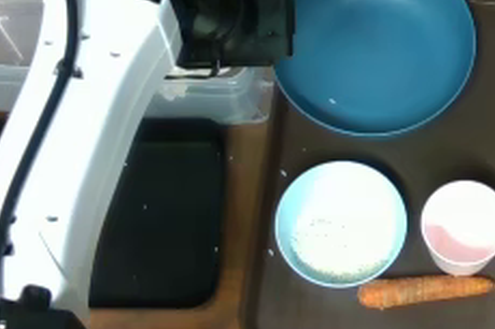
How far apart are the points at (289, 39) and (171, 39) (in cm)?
17.2
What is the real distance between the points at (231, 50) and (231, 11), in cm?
5.4
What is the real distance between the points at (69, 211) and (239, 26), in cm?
25.2
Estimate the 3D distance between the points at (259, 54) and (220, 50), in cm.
2.7
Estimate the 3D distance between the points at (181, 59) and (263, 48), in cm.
6.3
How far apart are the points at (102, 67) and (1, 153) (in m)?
0.064
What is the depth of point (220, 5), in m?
0.634
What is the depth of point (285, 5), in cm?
69.9
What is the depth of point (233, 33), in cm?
67.4
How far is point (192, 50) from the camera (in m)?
0.713
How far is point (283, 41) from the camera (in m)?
0.698
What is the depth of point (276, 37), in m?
0.699
